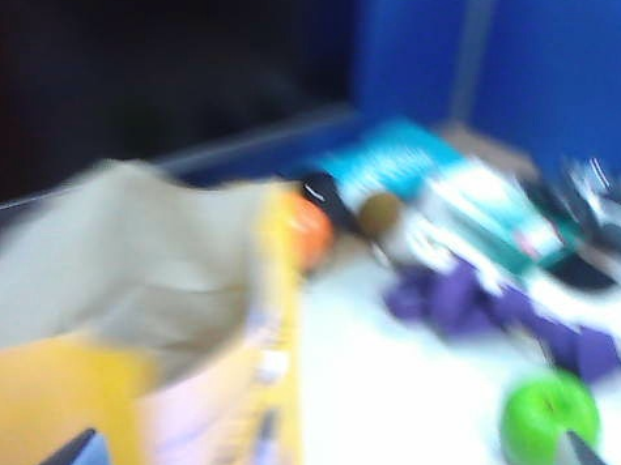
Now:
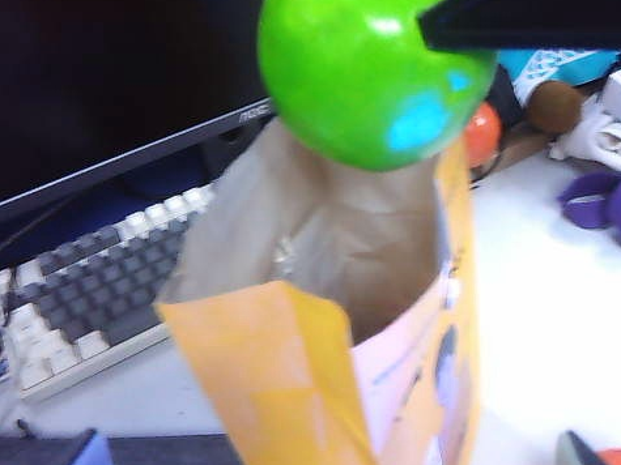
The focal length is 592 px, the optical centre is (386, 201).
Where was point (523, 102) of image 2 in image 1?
[355, 213]
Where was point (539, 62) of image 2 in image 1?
[369, 177]
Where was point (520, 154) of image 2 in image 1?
[352, 261]
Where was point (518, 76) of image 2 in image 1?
[350, 189]
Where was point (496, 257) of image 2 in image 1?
[326, 359]
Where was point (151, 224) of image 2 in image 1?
out of view
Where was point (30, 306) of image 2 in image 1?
out of view
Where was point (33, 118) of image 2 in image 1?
out of view
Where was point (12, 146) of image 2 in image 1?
out of view
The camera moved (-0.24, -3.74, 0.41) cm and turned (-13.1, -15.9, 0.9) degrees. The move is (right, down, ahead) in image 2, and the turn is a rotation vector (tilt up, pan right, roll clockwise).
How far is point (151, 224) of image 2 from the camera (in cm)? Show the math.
Same point in image 1: out of view, so can't triangulate
Depth ≈ 58.6 cm
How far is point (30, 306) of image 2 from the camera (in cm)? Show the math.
Same point in image 1: out of view, so can't triangulate
Depth ≈ 53.1 cm
